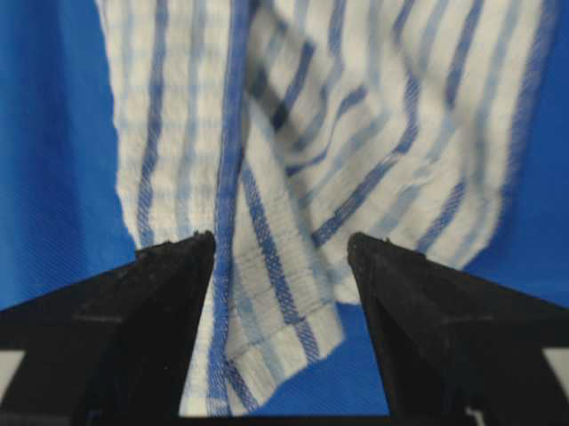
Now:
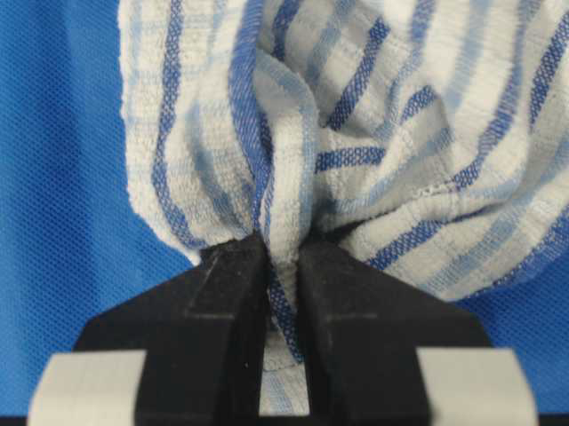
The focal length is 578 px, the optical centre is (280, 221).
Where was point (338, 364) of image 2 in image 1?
on the gripper
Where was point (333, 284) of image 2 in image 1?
on the gripper
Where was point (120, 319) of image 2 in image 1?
on the gripper
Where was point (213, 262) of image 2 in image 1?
on the gripper
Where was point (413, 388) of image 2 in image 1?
on the gripper
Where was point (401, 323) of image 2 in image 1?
on the gripper
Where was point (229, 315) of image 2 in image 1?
on the gripper
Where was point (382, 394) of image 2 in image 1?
on the gripper
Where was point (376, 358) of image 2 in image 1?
on the gripper
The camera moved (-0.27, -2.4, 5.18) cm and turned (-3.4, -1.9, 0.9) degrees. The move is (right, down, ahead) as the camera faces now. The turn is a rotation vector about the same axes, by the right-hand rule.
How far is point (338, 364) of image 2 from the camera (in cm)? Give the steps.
Same point in image 1: it moves with the camera, so can't triangulate
Depth by eye ≈ 7.8 cm
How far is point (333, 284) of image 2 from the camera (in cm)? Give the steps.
Same point in image 1: it moves with the camera, so can't triangulate
Depth by eye ≈ 10.6 cm
